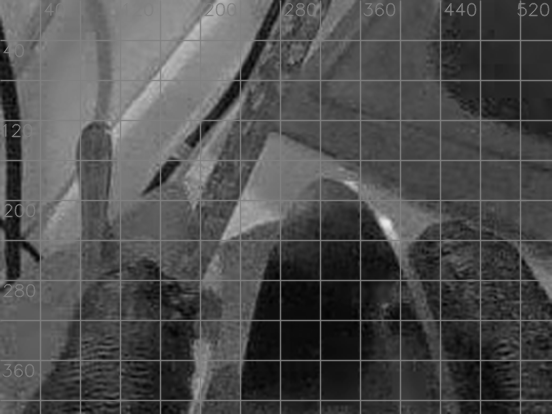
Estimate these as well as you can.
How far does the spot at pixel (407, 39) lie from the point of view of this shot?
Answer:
33.6 cm
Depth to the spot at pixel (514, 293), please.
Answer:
8.3 cm
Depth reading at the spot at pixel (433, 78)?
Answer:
30.5 cm
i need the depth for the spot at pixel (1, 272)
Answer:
40.5 cm
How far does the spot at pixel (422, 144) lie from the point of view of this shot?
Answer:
27.9 cm
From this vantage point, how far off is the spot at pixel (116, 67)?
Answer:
42.0 cm
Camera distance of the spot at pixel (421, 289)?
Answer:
9.0 cm
